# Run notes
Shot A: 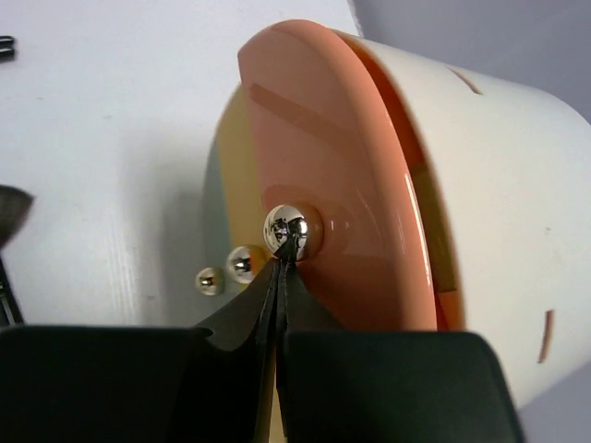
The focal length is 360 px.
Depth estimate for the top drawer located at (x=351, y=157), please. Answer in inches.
Around 4.7 in.
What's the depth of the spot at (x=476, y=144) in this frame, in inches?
About 5.2 in.
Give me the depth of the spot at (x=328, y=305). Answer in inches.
It's roughly 5.3 in from the lens.
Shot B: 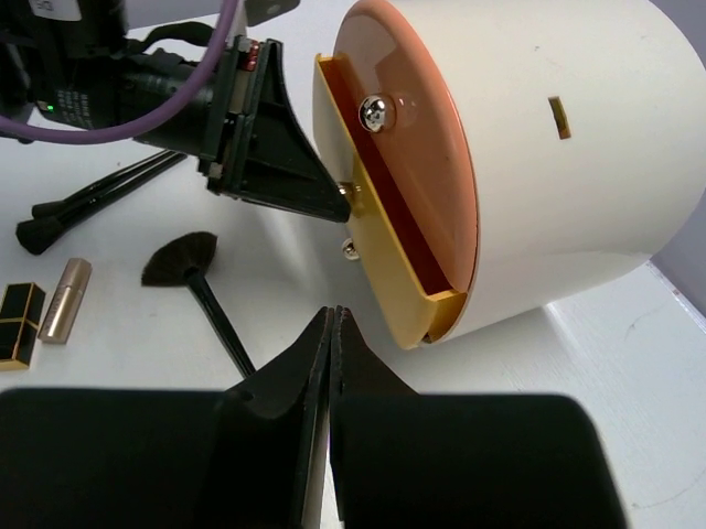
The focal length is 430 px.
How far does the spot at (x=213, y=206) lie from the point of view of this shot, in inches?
I'd say 18.4 in.
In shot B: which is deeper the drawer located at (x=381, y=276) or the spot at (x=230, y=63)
The drawer located at (x=381, y=276) is further away.
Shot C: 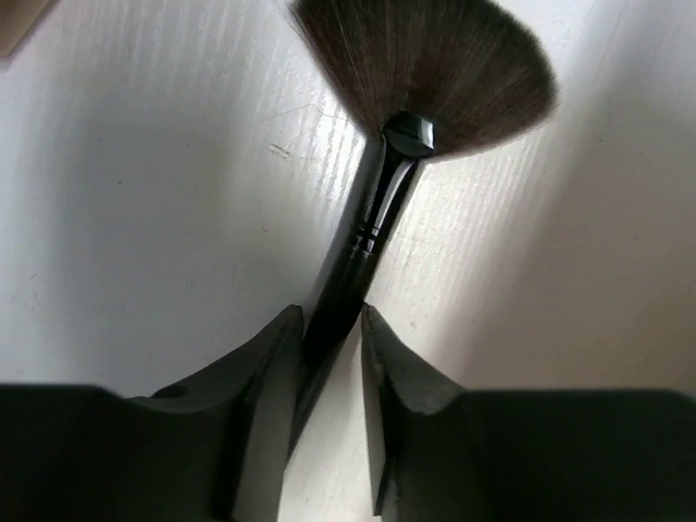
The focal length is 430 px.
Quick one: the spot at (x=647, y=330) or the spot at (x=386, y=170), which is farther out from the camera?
The spot at (x=647, y=330) is further.
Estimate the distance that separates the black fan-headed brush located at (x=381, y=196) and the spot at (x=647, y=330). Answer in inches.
Approximately 5.2 in.
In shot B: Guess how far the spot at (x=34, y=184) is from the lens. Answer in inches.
Roughly 18.3 in from the viewpoint.
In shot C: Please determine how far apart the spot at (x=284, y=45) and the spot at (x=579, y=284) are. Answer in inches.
Just about 5.4 in.
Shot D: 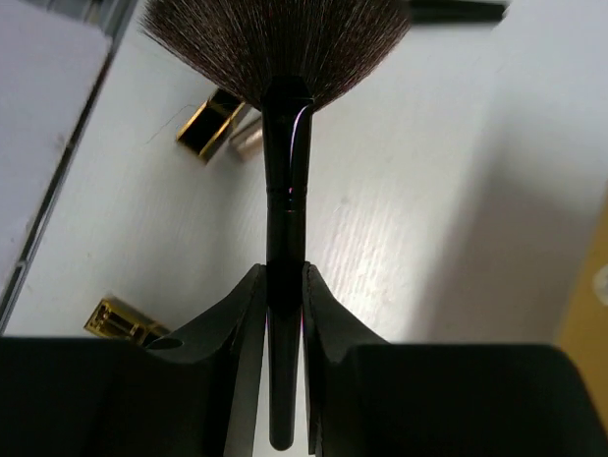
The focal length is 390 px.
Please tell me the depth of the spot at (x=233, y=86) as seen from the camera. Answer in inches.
4.9 in or so.
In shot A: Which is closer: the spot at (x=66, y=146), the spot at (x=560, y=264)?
It's the spot at (x=560, y=264).
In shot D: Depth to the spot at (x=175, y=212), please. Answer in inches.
It's 11.2 in away.
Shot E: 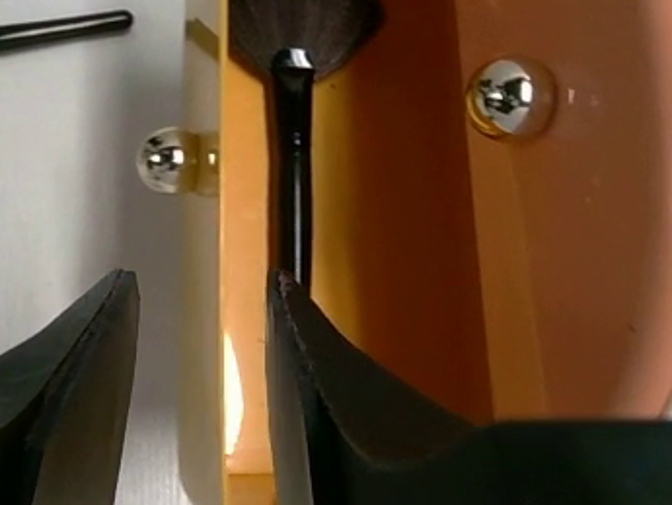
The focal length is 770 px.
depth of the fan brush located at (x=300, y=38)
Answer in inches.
Estimated at 11.6 in.
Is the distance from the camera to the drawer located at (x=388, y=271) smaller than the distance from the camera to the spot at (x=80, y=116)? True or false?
true
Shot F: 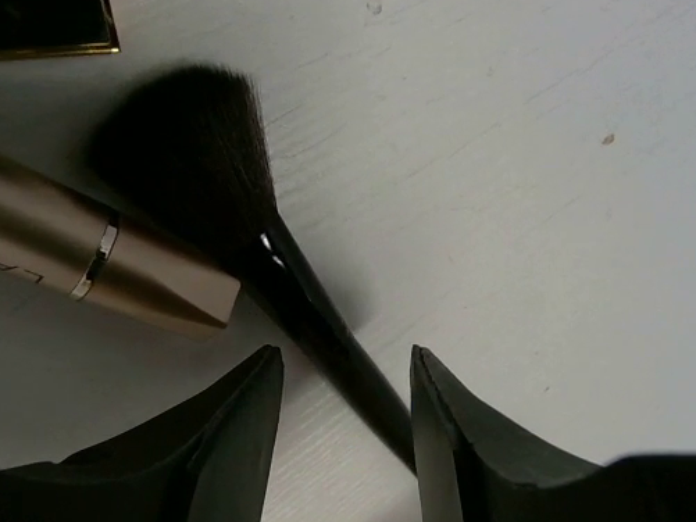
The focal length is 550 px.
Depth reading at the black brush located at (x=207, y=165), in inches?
About 4.8 in.
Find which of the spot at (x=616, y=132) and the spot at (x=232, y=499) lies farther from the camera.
The spot at (x=616, y=132), I'd say.
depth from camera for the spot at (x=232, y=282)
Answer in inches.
5.1 in or so.
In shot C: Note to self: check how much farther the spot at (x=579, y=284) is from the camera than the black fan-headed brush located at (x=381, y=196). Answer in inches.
1.1 in, approximately.
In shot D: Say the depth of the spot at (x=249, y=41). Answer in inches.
It's about 4.7 in away.
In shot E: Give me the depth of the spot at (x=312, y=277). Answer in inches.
About 11.5 in.
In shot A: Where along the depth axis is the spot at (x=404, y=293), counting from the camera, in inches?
Estimated at 4.2 in.
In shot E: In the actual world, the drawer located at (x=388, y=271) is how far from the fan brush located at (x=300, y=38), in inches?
Somewhere around 3.8 in.
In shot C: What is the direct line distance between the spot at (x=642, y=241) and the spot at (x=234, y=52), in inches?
Roughly 6.4 in.
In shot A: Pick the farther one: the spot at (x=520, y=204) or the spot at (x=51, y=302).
The spot at (x=51, y=302), it's more distant.
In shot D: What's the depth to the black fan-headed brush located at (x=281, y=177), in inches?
About 5.0 in.
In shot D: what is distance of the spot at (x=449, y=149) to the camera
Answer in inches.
It's about 12.0 in away.
